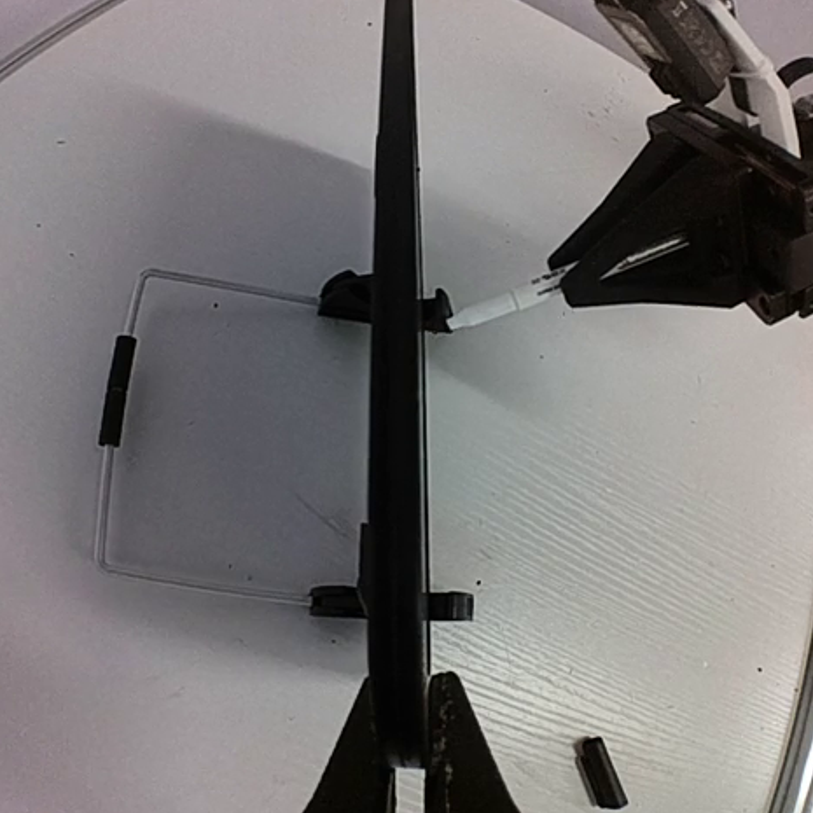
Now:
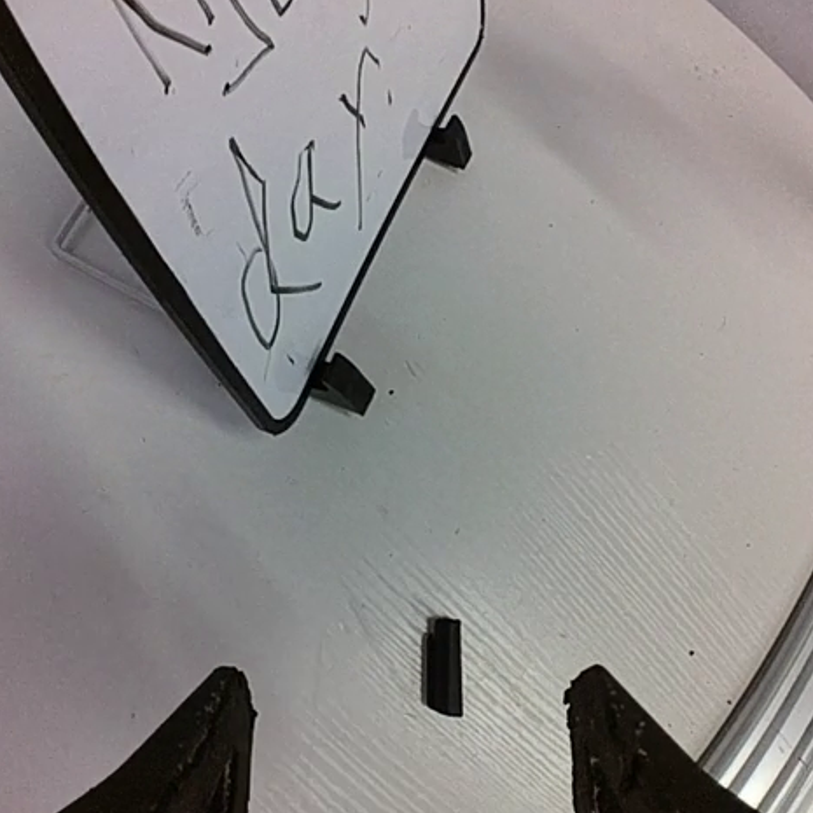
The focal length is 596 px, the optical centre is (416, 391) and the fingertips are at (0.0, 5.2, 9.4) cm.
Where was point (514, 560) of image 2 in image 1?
[617, 670]
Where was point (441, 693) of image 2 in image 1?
[608, 794]
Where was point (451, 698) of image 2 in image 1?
[617, 794]
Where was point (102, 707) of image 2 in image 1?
out of view
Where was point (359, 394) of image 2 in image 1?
[462, 607]
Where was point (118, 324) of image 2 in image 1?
[205, 621]
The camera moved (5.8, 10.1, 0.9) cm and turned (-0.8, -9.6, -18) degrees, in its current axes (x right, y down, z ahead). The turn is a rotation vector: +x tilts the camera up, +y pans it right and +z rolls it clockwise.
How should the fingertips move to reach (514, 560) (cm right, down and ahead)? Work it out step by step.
In image 1: (617, 670)
Lens distortion: too large to triangulate
Depth by eye: about 25.6 cm
Right of the camera: about 4.4 cm
Down from the camera: about 7.5 cm
Offset = (right, down, depth) - fingertips = (4.4, 7.5, 25.6) - (0.0, 5.2, 9.4) = (4.4, 2.3, 16.2) cm
Between the fingers? no
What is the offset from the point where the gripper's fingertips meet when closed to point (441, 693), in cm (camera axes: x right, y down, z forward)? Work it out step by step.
In image 1: (608, 794)
Lens distortion: too large to triangulate
Depth by eye: about 22.2 cm
Right of the camera: about 1.0 cm
Down from the camera: about 12.3 cm
Offset = (right, down, depth) - fingertips = (1.0, 12.3, 22.2) - (0.0, 5.2, 9.4) = (1.0, 7.1, 12.8) cm
Between the fingers? no
